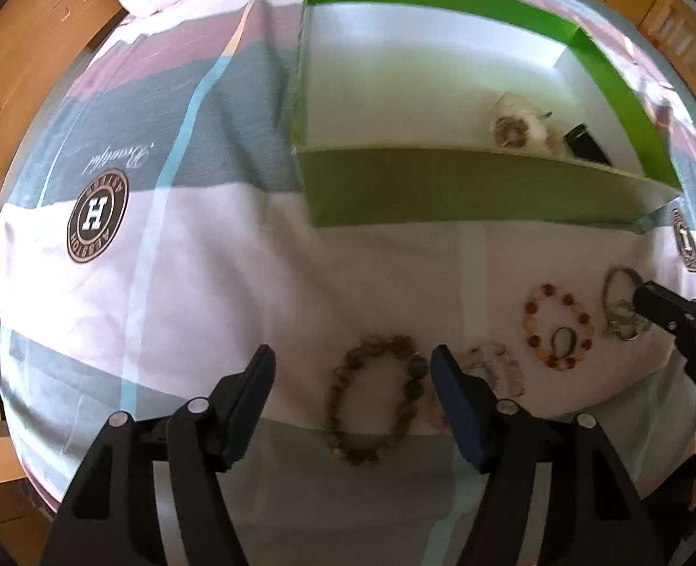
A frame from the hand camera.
(1) Camera distance of the spot at x=564, y=193 in cm? Return JSON.
Solution: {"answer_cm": 12.3}
(2) Calculate the distance from the spot at x=588, y=146 to the spot at x=390, y=427. (in cm) Return JSON.
Solution: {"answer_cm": 26.4}
(3) Can you tell how far the spot at x=462, y=302 is from the camera in cm? Return JSON.
Solution: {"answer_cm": 15.3}
(4) The spot at x=514, y=344 is how far from the camera in cm? Return JSON.
Solution: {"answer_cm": 14.8}
(5) Which is closer: the spot at x=245, y=118, the spot at x=390, y=427? Return JSON.
Solution: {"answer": "spot at x=390, y=427"}
(6) What's the distance to the spot at x=588, y=146 from the camera position in cm? Return JSON.
Solution: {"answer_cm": 16.5}
(7) Estimate how far from the lens the spot at x=124, y=174 is. (in cm) Return JSON.
Solution: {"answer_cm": 17.2}
